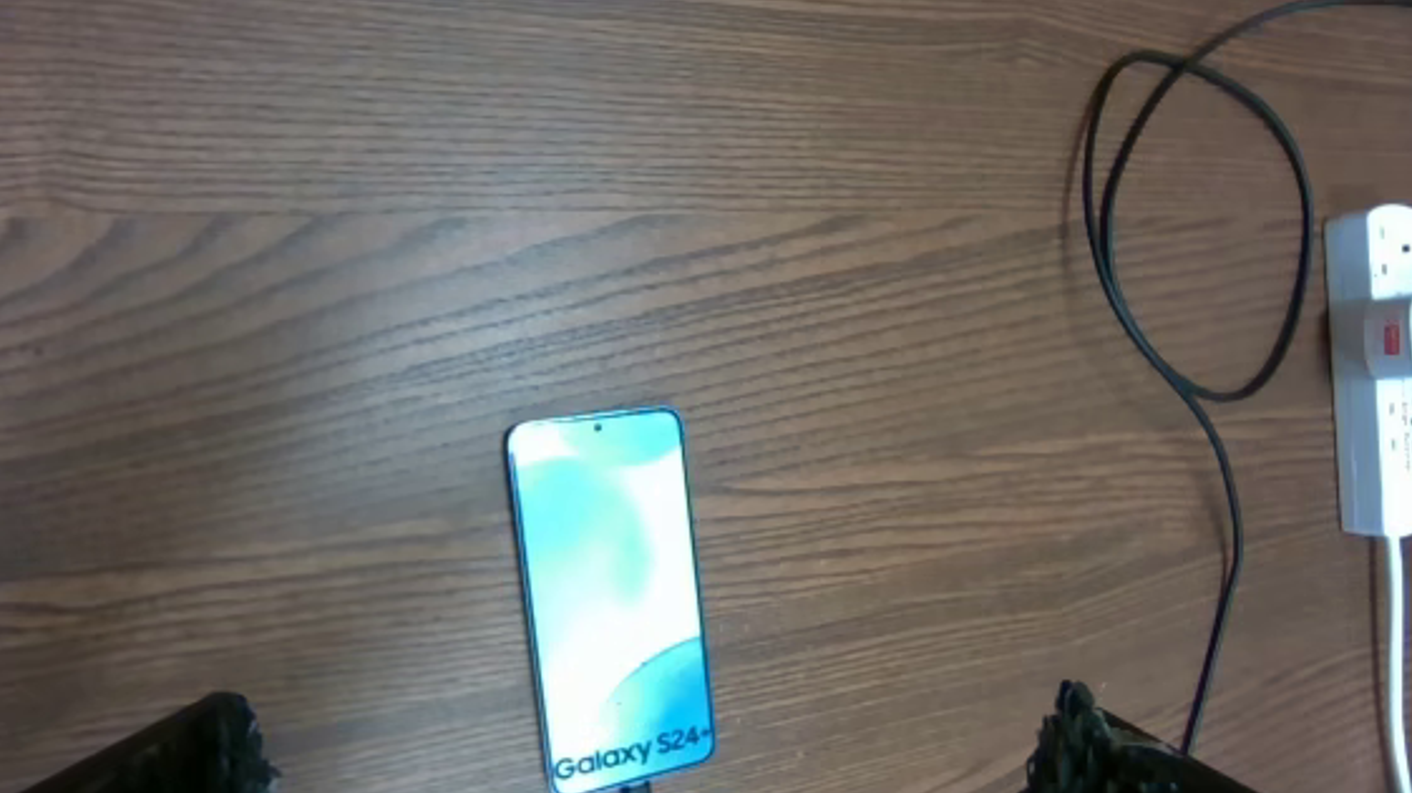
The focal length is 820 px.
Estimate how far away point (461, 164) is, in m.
0.324
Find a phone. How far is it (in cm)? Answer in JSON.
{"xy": [595, 464], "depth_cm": 33.8}
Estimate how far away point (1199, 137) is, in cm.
47.3
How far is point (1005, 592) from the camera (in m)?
0.429
